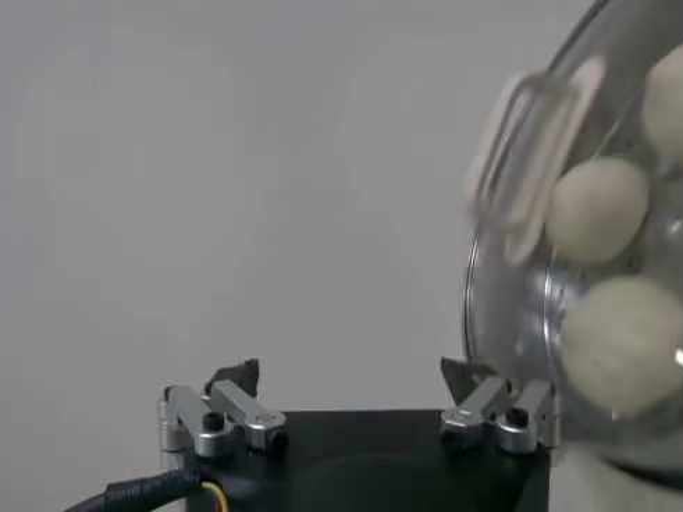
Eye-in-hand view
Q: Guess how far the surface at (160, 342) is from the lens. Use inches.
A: ~25.0 inches
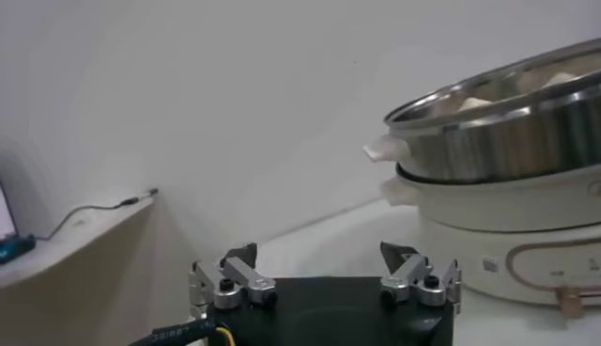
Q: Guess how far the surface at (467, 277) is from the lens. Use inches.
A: ~14.0 inches
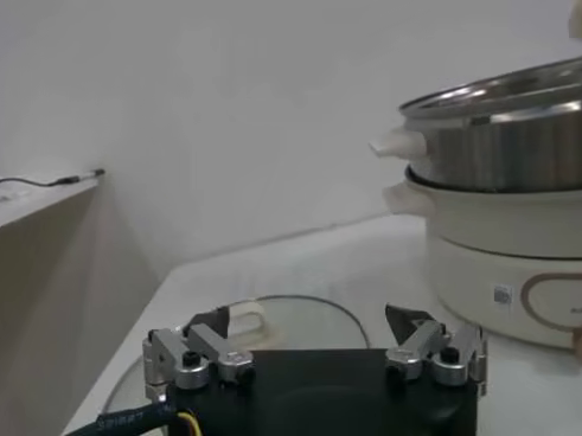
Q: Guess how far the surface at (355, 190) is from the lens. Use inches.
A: ~29.8 inches
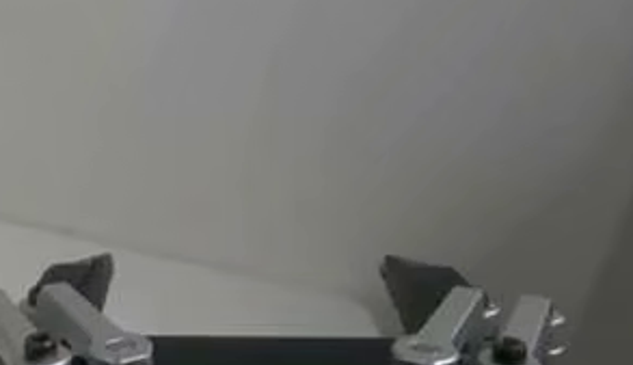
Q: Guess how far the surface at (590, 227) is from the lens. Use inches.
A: ~27.0 inches
